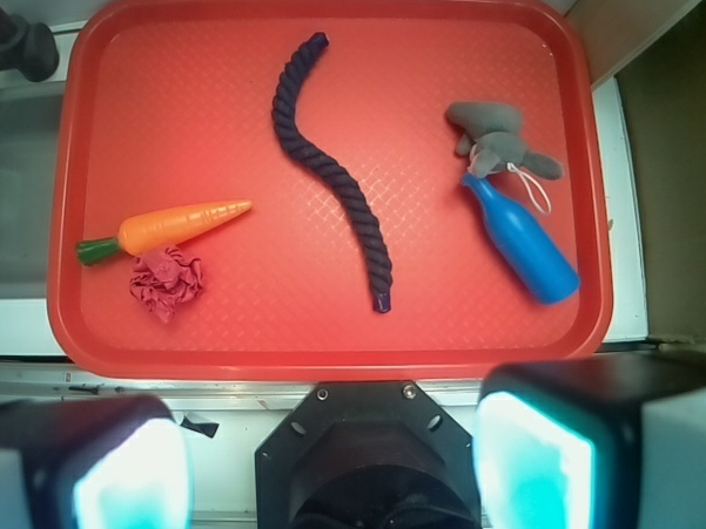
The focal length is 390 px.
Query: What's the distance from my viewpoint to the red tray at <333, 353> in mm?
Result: 275 millimeters
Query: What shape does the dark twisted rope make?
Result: It lies in a loose, wavy S-like curve.
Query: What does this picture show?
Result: It shows a top-down view of a red tray holding a handful of small objects, with part of a robotic gripper at the bottom edge.
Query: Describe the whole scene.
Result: A red tray with rounded corners holds a toy carrot, a crumpled pinkish-red piece of material, a dark twisted rope, a gray plush toy with a white string, and a blue bottle-shaped object. Black gripper hardware and two glowing cyan-white areas appear along the bottom of the view. The tray sits on a light-colored surface with some gray and dark areas around it.
